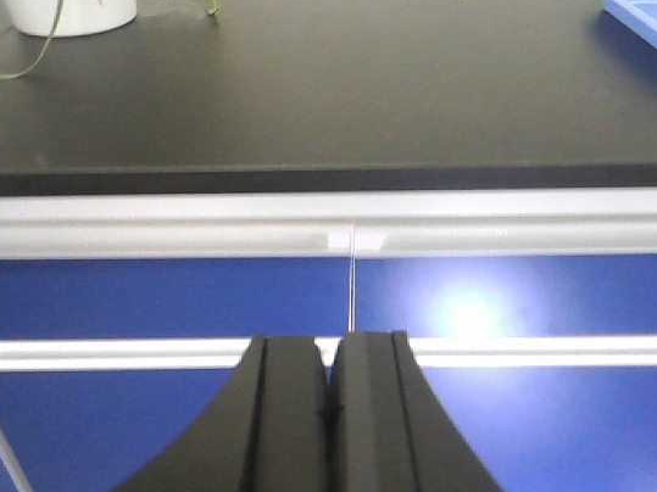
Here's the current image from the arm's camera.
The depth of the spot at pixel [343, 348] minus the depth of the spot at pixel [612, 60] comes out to -0.477 m.
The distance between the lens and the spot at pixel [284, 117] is 0.503 m.
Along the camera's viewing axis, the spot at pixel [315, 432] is 0.094 m out.
